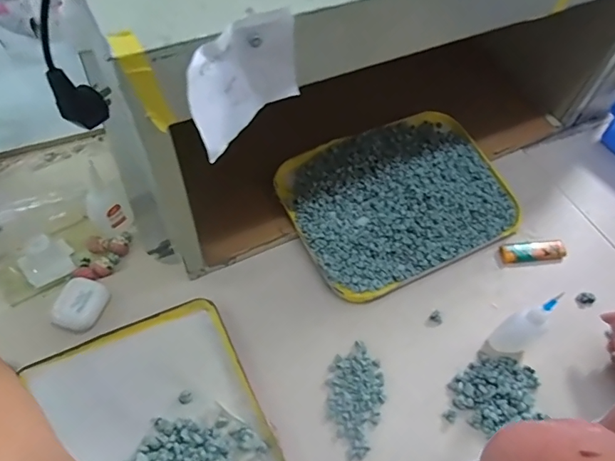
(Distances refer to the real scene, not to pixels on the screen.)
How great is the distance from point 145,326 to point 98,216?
14.3cm

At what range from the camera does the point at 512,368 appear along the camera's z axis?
459 millimetres

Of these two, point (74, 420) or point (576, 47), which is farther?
point (576, 47)

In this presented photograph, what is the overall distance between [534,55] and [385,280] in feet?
1.179

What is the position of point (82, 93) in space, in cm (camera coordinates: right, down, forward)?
(-18.7, -11.3, 39.1)

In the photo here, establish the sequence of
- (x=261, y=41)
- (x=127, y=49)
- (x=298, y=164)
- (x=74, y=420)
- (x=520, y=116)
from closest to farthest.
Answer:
(x=127, y=49)
(x=261, y=41)
(x=74, y=420)
(x=298, y=164)
(x=520, y=116)

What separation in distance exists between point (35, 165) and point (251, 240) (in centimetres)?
31.5

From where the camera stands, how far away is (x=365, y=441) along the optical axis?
411 millimetres

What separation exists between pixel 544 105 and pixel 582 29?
5.93 inches

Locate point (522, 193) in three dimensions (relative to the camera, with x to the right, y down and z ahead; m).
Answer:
(0.292, -0.049, 0.607)

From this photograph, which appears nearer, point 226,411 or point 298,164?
point 226,411

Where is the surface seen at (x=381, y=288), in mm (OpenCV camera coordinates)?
(83, 66, 497)

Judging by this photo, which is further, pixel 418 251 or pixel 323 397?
pixel 418 251

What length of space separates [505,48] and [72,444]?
65.5cm

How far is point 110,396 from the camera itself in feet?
1.394

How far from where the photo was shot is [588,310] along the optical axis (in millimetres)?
511

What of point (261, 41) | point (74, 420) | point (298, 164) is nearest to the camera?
point (261, 41)

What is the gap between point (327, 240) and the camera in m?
0.517

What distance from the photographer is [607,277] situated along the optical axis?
0.539 m

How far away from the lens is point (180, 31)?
0.293 metres

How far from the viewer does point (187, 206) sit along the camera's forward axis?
1.633 feet

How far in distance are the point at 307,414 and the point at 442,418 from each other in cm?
13.4

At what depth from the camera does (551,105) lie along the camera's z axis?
0.671 metres
